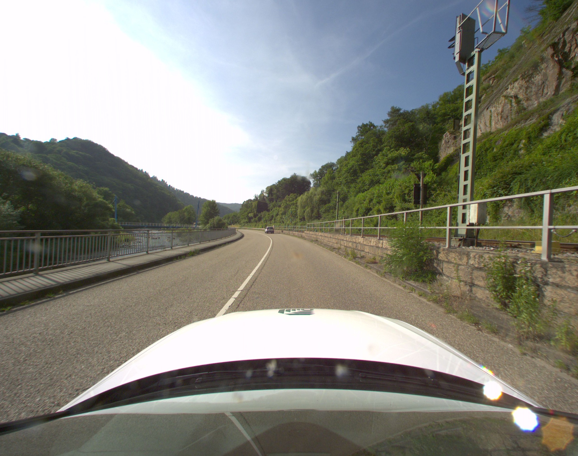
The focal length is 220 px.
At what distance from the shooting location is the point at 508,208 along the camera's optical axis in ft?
41.6

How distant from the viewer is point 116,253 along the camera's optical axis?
889 centimetres

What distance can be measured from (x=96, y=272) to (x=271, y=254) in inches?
294

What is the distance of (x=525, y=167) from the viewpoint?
11765 millimetres

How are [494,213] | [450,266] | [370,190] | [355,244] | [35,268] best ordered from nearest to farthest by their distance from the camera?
[450,266], [35,268], [355,244], [494,213], [370,190]

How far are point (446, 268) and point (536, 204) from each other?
1091cm

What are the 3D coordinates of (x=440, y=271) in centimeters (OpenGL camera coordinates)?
(362, -110, -531)

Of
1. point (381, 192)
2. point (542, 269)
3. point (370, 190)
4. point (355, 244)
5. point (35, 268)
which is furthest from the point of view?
point (370, 190)

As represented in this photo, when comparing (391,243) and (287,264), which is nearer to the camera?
(391,243)

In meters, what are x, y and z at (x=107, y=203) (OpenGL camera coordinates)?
(-46.77, 5.69, -54.49)

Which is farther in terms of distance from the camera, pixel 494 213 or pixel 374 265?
pixel 494 213

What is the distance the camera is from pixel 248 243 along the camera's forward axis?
71.3 feet

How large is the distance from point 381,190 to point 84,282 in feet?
105

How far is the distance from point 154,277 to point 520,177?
17665 millimetres

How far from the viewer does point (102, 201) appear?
5364cm

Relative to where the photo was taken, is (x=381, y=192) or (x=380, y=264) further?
(x=381, y=192)

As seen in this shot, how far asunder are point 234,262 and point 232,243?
12.3m

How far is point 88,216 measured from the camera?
5505 centimetres

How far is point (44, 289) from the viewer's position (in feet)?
16.1

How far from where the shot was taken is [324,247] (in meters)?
16.4

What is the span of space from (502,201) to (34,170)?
63.3 m

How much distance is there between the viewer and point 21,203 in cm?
4039

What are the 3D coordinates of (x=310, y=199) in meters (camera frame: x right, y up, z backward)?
(5.11, 7.71, -62.50)
